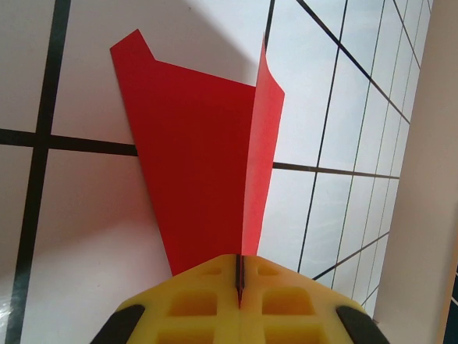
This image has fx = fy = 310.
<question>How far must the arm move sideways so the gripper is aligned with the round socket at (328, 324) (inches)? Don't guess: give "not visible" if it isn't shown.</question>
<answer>not visible</answer>
<question>Point to the paper plane, then give the depth in inches. Don't guess: give "not visible" if it isn't shown.</question>
<answer>(206, 156), 4.8 inches</answer>
